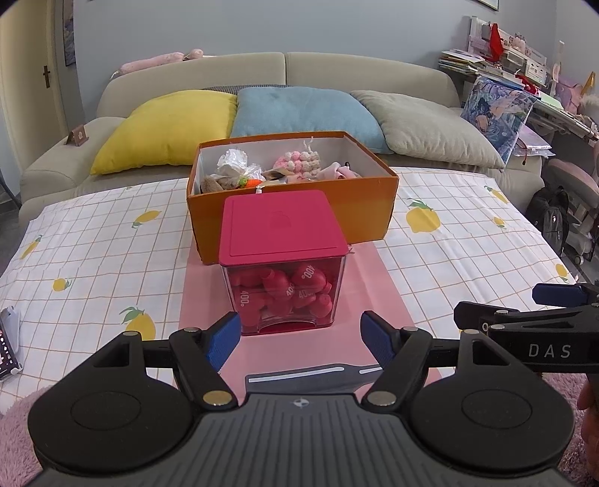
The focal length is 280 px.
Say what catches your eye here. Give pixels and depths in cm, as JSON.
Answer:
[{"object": "red lid", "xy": [281, 224], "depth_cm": 27.8}, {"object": "grey strap", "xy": [310, 377], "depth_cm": 27.3}, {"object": "pink mat", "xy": [389, 295], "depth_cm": 36.0}, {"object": "orange box", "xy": [370, 204], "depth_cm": 39.1}]

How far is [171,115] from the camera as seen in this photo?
0.65 m

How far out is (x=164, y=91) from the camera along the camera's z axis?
105.2cm

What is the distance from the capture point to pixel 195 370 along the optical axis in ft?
0.23

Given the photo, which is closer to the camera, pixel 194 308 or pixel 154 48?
pixel 194 308

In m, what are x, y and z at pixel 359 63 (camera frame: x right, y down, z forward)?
(0.293, -0.929, 1.140)

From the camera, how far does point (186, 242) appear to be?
0.43m

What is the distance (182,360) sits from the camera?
76 millimetres

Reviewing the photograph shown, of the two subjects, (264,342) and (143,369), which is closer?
(143,369)

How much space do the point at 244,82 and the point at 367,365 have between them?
1253 mm

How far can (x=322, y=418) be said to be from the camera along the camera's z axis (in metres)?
0.05

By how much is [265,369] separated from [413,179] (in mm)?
545

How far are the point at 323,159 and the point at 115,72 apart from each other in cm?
138.4

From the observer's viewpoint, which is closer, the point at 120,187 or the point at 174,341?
the point at 174,341

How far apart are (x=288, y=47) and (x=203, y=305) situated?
54.80 inches

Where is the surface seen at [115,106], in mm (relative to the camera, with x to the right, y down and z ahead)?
(-915, -712, 1017)

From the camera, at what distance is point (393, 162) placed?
73.2 cm

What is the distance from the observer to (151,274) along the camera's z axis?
14.81 inches
